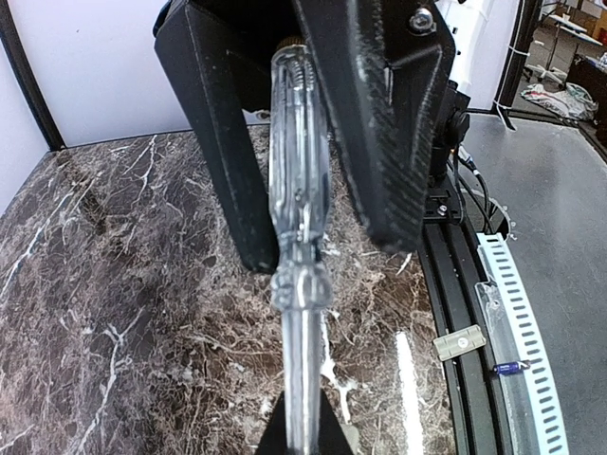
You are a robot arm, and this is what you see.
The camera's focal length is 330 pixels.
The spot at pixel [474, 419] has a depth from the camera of 23.2 cm.
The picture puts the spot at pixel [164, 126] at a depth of 61.5 cm.
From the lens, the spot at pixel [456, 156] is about 38.8 cm away.
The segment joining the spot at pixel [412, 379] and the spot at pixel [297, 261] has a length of 26.4 cm.
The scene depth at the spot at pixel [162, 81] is 54.4 cm.
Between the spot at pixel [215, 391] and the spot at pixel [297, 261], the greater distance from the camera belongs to the spot at pixel [215, 391].
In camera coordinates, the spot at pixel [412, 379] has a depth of 26.6 cm.
